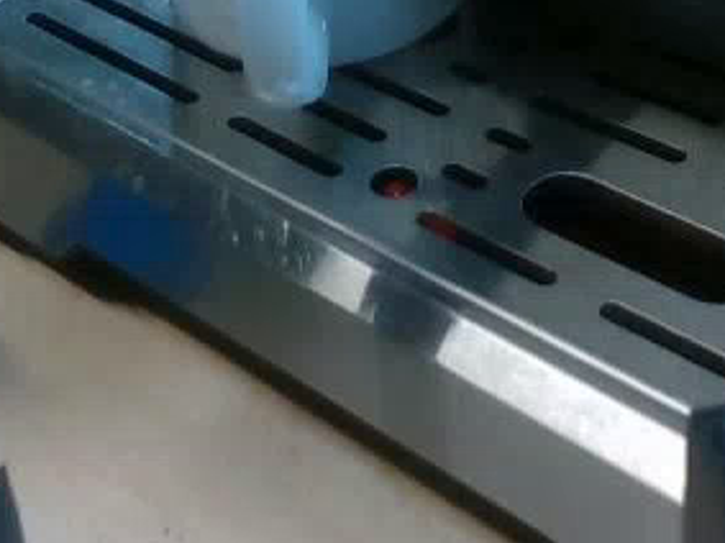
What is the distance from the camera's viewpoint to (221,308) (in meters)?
0.368

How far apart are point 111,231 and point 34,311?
47mm

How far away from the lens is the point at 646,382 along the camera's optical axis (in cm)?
30.0

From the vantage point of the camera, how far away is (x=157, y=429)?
384 millimetres

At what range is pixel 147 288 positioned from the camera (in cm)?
42.0

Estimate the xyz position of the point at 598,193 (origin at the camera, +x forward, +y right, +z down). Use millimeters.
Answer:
(346, 52, -17)

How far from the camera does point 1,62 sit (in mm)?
404

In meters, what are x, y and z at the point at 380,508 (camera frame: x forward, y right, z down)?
(0.359, 0.004, 0.054)

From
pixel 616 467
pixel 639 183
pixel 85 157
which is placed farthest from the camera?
pixel 85 157

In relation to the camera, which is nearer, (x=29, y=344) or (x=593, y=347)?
(x=593, y=347)

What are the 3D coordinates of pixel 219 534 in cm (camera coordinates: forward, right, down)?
(35.9, -3.3, 6.0)

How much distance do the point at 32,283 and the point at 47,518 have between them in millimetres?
83

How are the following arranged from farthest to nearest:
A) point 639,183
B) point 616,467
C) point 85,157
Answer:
point 85,157 > point 639,183 > point 616,467

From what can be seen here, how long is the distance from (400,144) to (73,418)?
108 millimetres

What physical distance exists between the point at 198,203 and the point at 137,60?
57 millimetres

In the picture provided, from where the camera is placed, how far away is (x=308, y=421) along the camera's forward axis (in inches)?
14.94

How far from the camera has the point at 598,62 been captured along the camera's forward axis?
0.377 m

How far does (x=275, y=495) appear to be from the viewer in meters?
0.364

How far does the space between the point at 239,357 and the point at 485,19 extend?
0.106 meters

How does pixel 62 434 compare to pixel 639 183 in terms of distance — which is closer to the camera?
pixel 639 183

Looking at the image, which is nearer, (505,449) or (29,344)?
(505,449)

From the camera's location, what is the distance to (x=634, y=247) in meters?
0.342

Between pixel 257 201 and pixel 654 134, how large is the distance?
0.299ft
